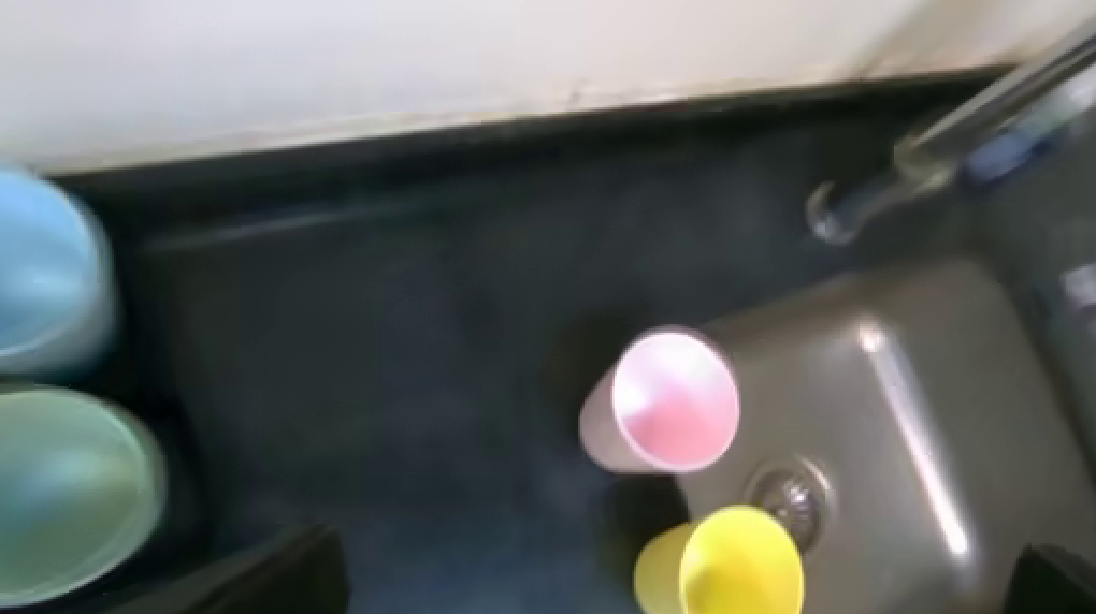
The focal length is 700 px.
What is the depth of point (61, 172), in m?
0.29
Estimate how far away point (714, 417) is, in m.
0.38
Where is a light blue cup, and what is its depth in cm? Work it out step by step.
Location: (26, 265)
Endpoints: (40, 179), (40, 368)
Apparent size = 368 - 179 = 189 px
Physical size: about 7.3 cm
Depth = focal length * physical size / apparent size = 700 * 7.3 / 189 = 27.0 cm
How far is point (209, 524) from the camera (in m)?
0.33
